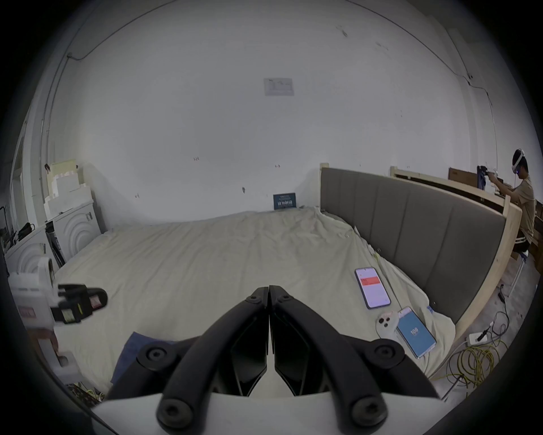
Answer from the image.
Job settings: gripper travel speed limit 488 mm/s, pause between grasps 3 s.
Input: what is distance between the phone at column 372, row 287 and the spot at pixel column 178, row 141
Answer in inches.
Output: 56.1
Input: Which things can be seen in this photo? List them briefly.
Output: Bed, grey headboard, phone, blue box, black gripper, cables, person, white wall
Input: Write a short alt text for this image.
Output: A robot gripper reaches over a pale-sheeted bed in a white-walled room.
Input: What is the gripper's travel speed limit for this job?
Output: The gripper's travel speed limit is 488 mm/s.
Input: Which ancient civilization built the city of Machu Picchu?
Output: The Inca
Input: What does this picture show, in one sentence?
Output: A wide-angle view past black gripper fingers shows a bed with a pale sheet and a grey padded headboard, with a phone and a blue box lying on it and a person standing at the far right.
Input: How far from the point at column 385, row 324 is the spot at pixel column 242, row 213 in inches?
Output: 42.4
